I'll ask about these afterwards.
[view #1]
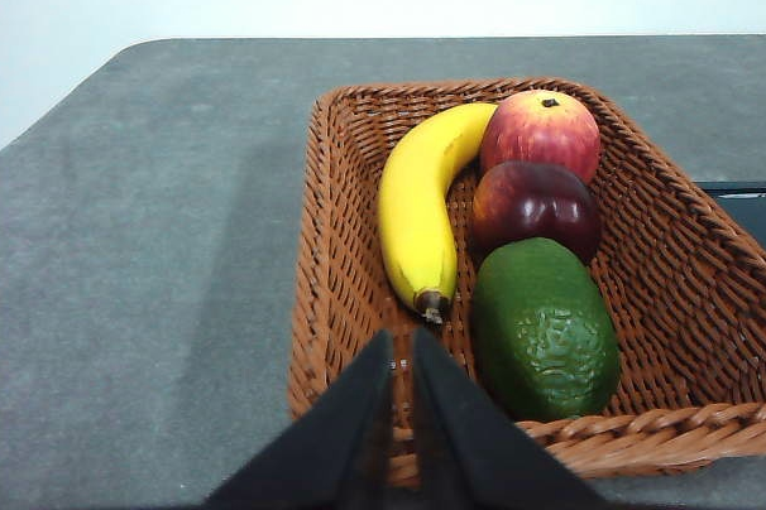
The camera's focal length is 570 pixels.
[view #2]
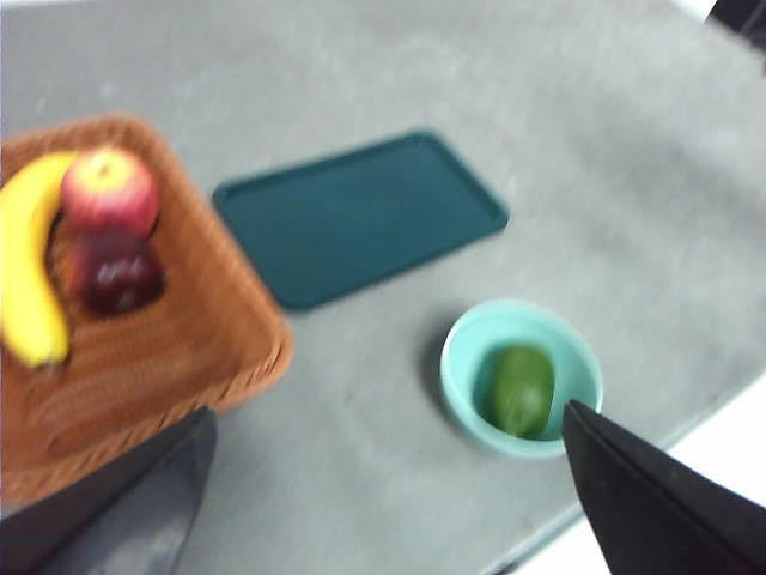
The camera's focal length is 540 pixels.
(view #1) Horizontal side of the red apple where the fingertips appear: left
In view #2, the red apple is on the left.
